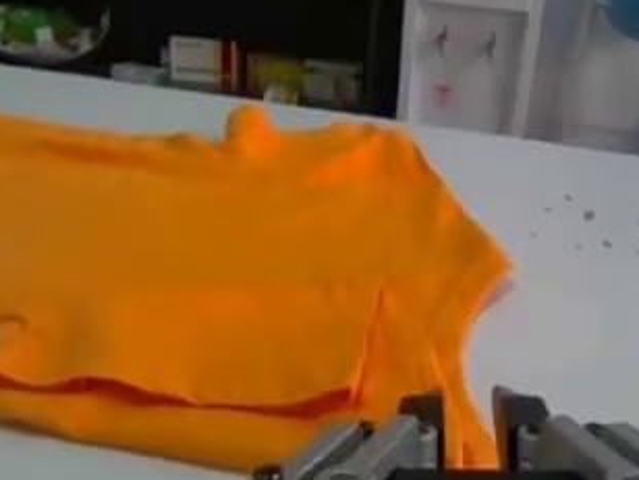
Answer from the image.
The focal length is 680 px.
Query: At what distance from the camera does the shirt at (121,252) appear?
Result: 39.7 cm
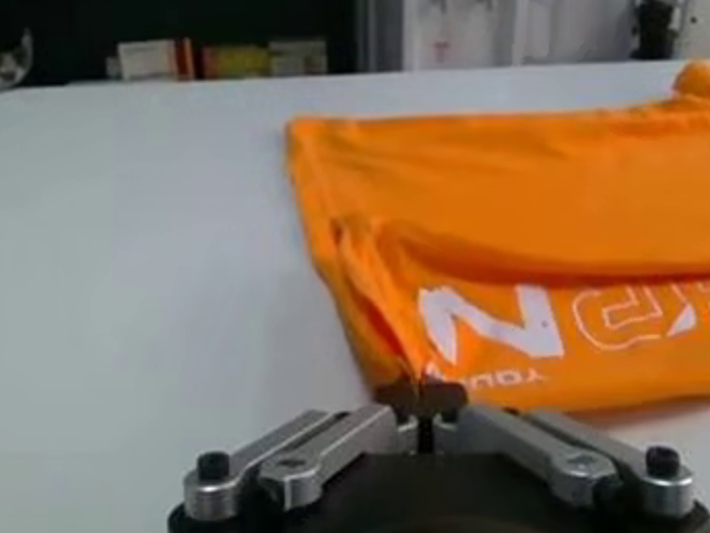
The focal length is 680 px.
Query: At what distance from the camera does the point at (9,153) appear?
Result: 47.1 cm
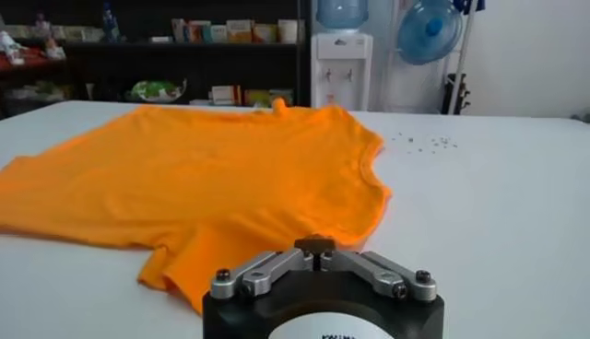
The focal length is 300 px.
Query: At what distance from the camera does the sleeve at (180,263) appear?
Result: 25.6 cm
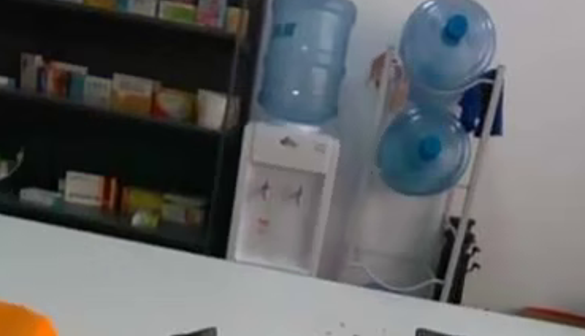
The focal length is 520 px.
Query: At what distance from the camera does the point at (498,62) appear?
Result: 188.7 cm
